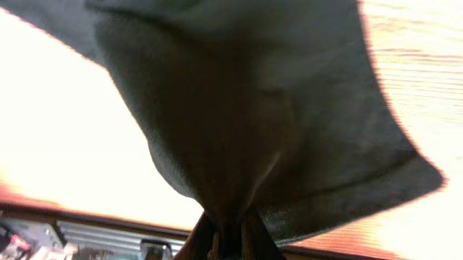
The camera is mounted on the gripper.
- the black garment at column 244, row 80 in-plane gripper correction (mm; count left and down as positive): (-12, -28)
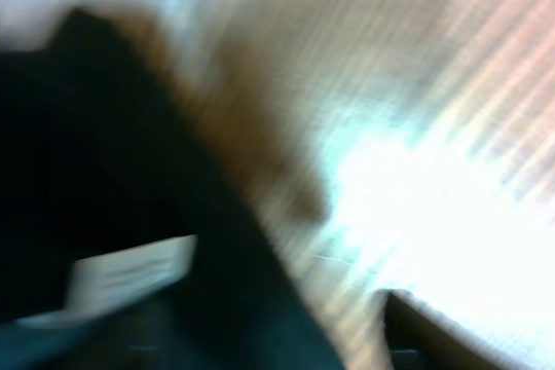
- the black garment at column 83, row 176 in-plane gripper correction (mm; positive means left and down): (+55, -32)
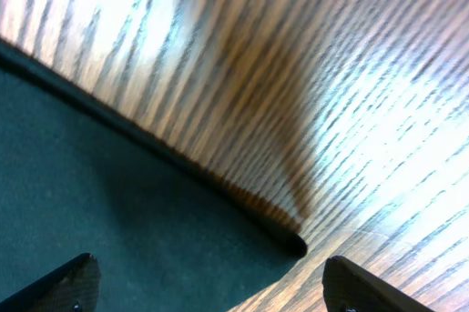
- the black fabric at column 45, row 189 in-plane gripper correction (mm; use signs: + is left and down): (+61, -17)
